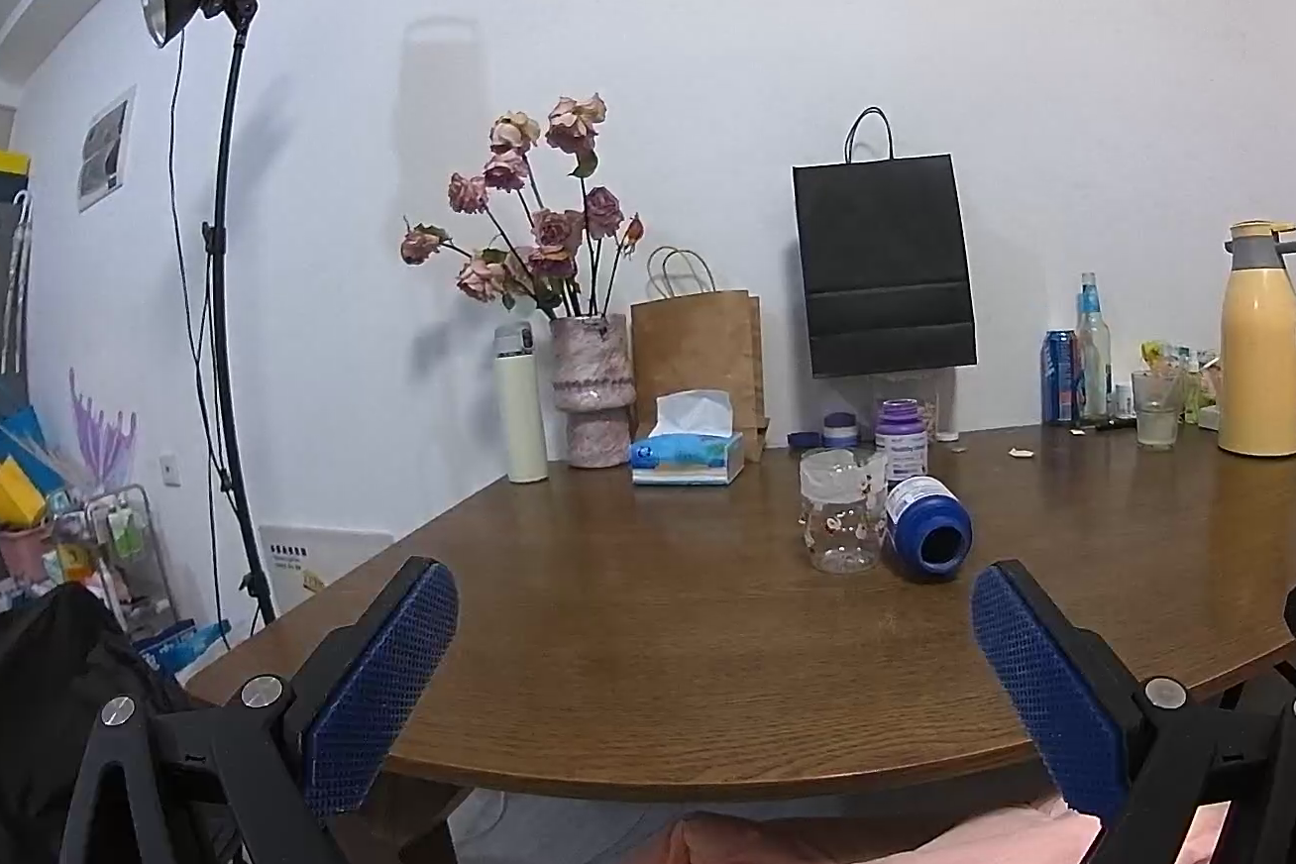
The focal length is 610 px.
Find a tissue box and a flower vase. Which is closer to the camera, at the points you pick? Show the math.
Tissue box: pixel (664, 458), depth ~ 79.2 cm
Flower vase: pixel (593, 386), depth ~ 91.8 cm
Comparison: 79.2 < 91.8
Closer: tissue box
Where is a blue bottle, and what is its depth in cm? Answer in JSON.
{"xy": [927, 521], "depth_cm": 41.9}
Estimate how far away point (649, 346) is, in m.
0.983
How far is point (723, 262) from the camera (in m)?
1.008
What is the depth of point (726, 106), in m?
0.985
